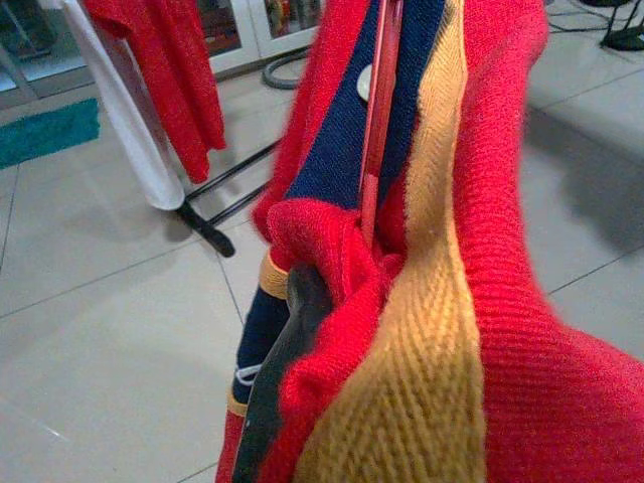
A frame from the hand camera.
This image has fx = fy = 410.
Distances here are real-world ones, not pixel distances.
### Can you estimate how far the spot at [349, 158] is from the spot at [362, 316]?
about 0.039 metres

### Can you estimate how far the spot at [90, 53] is from the spot at [432, 290]?
about 0.800 metres

### Can you estimate how far the spot at [191, 109] is from the spot at [403, 99]?
about 0.883 metres

### In this picture, how far from the camera is the spot at [362, 316]?
about 0.063 metres

### Which of the spot at [90, 53] and the spot at [432, 290] is at the front, depth-wise?
the spot at [432, 290]

### What distance is the spot at [365, 271] from the camera at?
about 0.067 metres

### Report the depth value at the spot at [191, 109].
about 0.872 metres

